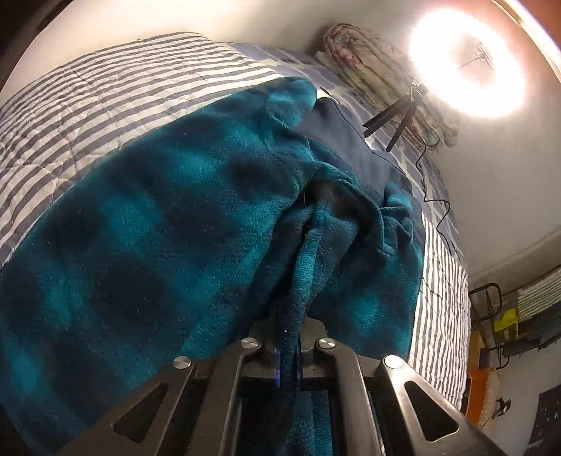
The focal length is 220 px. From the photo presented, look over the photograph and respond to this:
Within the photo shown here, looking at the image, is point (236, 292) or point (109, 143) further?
point (109, 143)

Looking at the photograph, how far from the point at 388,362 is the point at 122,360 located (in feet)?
0.389

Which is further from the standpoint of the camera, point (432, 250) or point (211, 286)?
point (432, 250)

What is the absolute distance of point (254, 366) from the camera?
6.6 cm

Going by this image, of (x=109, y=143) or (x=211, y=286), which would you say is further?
(x=109, y=143)

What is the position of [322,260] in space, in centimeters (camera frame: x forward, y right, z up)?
(12.1, 2.4, -1.1)

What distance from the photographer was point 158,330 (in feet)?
0.289

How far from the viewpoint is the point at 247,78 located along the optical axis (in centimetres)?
29.8

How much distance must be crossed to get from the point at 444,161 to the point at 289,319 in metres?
1.523

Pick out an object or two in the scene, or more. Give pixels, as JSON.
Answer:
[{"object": "grey-and-white striped bed cover", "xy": [87, 87]}, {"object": "tripod", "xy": [466, 66]}, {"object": "black cable", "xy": [448, 207]}]

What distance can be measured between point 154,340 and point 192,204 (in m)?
0.080

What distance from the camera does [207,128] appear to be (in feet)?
0.482

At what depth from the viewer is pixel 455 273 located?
1.541 ft

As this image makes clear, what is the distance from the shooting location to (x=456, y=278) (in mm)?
459

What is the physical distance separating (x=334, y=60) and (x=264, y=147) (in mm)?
869

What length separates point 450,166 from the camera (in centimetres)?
101.5

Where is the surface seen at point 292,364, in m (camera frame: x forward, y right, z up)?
(0.077, 0.005, -0.050)

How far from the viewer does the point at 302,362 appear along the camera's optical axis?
0.220 feet
